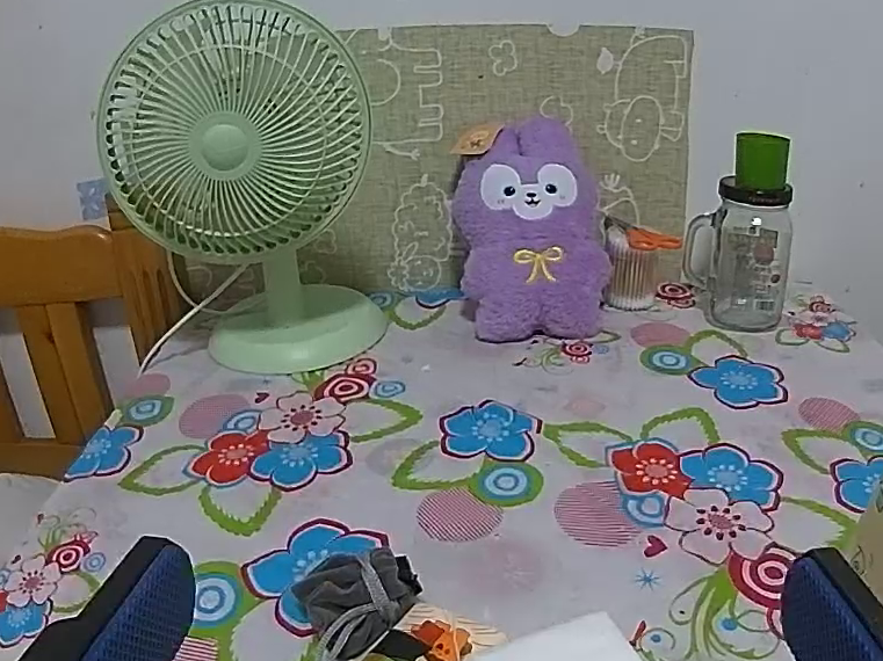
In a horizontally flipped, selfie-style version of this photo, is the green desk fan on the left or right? right
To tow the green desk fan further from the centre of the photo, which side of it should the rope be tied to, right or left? left
